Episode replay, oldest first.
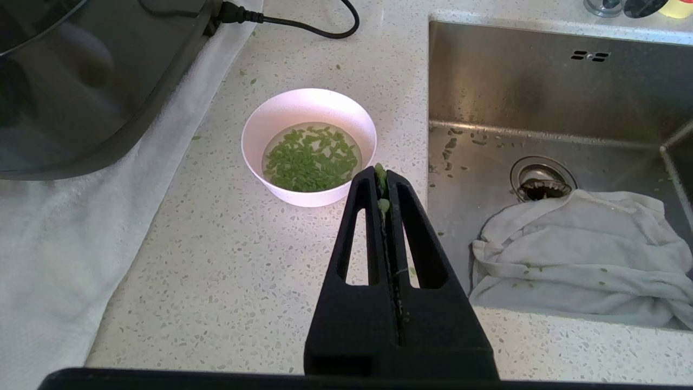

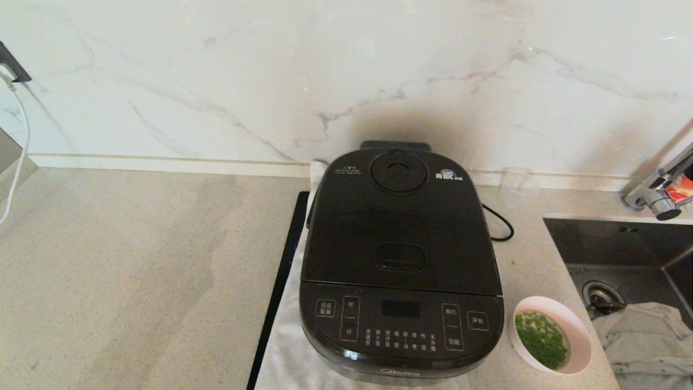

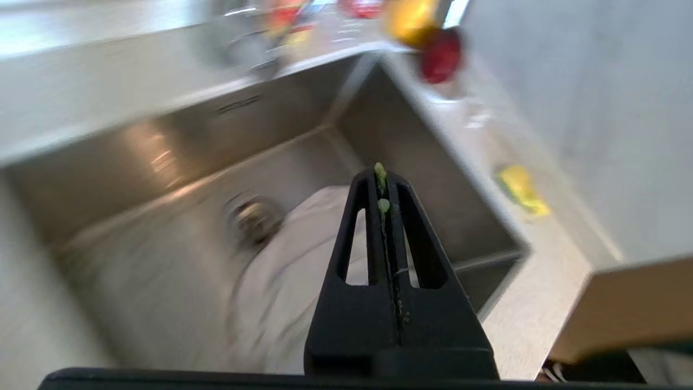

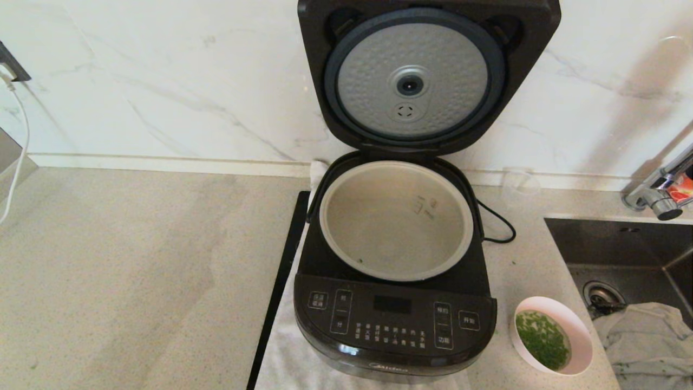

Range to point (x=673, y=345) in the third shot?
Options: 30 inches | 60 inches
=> 30 inches
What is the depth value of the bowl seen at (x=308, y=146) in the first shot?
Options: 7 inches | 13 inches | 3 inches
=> 13 inches
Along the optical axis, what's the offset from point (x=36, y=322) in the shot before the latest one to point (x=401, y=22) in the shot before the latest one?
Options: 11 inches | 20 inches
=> 11 inches
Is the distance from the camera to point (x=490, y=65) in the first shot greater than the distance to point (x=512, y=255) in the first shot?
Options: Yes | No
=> Yes
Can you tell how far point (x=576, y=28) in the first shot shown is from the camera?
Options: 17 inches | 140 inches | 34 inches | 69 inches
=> 17 inches
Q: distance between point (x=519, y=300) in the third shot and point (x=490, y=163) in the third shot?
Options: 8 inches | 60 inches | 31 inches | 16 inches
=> 8 inches
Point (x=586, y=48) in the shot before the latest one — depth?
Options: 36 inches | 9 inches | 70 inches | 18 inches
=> 18 inches
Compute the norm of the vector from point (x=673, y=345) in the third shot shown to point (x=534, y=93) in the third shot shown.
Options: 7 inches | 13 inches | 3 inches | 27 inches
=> 27 inches
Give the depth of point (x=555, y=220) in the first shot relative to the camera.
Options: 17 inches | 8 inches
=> 17 inches
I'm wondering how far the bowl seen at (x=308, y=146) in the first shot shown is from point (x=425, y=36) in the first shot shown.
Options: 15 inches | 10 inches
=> 10 inches
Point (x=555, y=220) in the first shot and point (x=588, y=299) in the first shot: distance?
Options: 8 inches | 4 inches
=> 4 inches
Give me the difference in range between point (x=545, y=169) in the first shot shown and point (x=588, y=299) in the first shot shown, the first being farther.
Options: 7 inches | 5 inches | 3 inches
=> 5 inches
